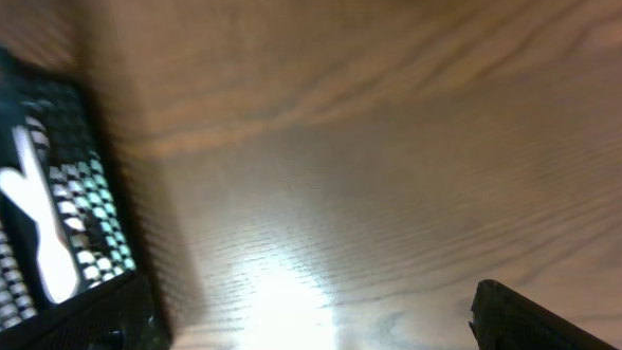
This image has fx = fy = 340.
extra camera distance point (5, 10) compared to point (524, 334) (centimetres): 21.1
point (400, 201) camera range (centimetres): 29.0
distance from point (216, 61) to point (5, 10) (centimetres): 18.3
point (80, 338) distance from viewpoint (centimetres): 6.9
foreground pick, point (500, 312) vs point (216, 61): point (500, 312)
